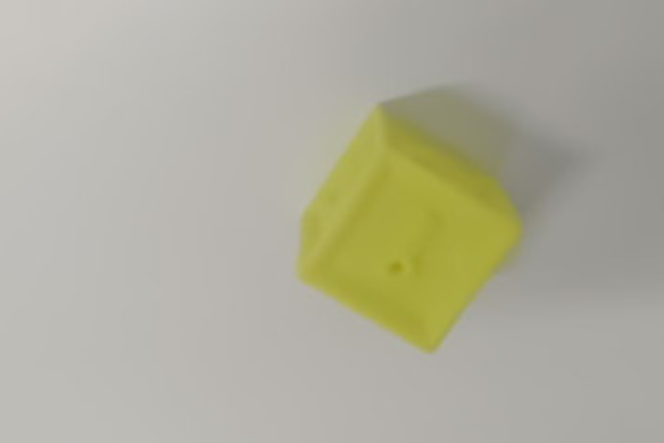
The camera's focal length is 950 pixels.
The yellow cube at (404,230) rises 6 cm from the work surface.
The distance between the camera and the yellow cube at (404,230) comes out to 30 cm.
